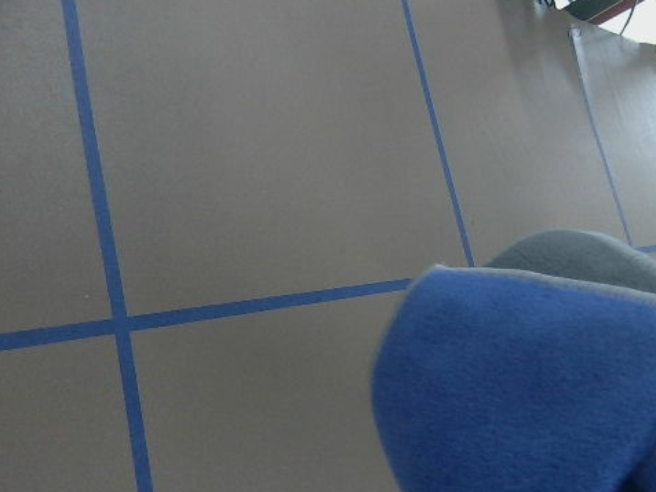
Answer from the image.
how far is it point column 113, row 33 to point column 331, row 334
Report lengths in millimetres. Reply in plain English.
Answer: The distance from point column 113, row 33 to point column 331, row 334 is 291 millimetres.
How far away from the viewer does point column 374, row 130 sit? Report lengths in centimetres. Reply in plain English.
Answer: Point column 374, row 130 is at a depth of 64.5 centimetres.
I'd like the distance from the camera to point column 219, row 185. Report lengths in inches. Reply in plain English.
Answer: The estimated depth of point column 219, row 185 from the camera is 19.8 inches.
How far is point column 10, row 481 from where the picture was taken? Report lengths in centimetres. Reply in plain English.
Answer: The estimated depth of point column 10, row 481 from the camera is 35.8 centimetres.
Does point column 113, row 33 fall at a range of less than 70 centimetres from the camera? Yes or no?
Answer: Yes
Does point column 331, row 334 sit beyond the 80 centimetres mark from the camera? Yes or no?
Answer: No
